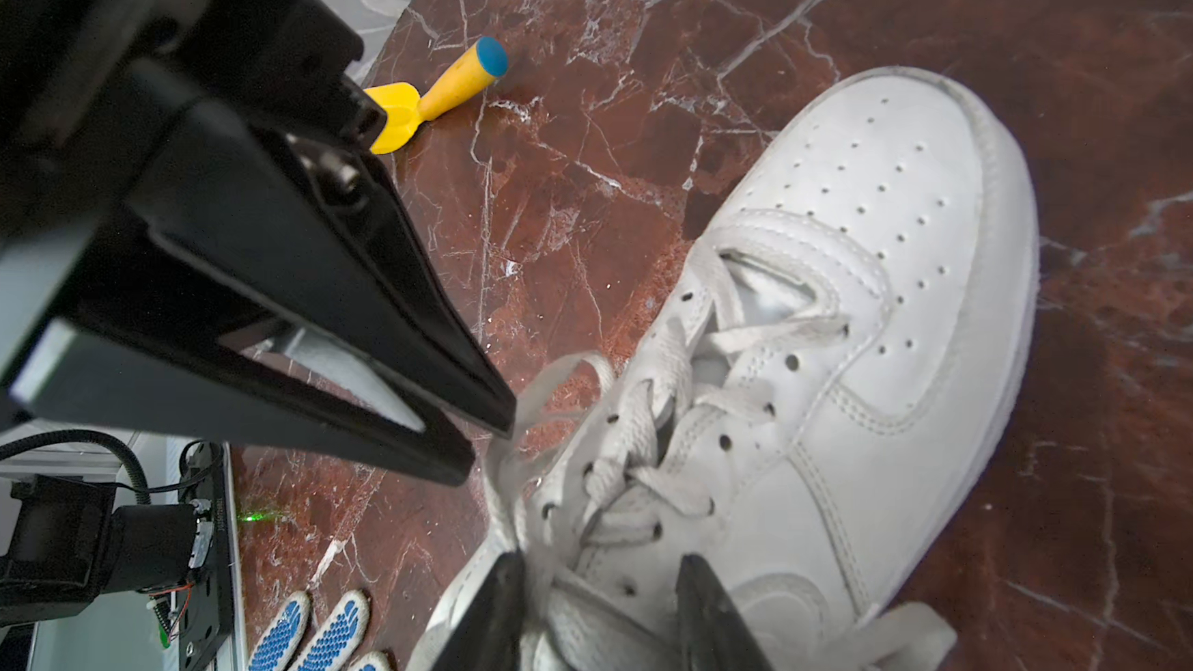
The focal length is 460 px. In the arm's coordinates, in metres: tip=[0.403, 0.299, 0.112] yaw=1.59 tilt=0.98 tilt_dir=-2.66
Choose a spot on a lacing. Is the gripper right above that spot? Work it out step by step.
Lacing: pixel (677, 493)
Spot straight below the gripper: (590, 575)
Offset right in the image ≈ 0.013 m
Offset up in the image ≈ 0.015 m
Image right, in the arm's axes = (cos(yaw), sin(yaw)) = (cos(1.59), sin(1.59)) = (-0.019, 1.000)
Image up, in the arm's axes = (-sin(yaw), cos(yaw)) = (-1.000, -0.019)
Move = offset right × image right + offset up × image up = 0.013 × (-0.019, 1.000) + 0.015 × (-1.000, -0.019) = (-0.015, 0.013) m
Target = tip + move = (0.403, 0.299) + (-0.015, 0.013) = (0.388, 0.312) m
Length of the move = √((-0.015)² + 0.013²) = 0.01985 m
Lined up (within 0.02 m)? 0.01985 < 0.02, so yes
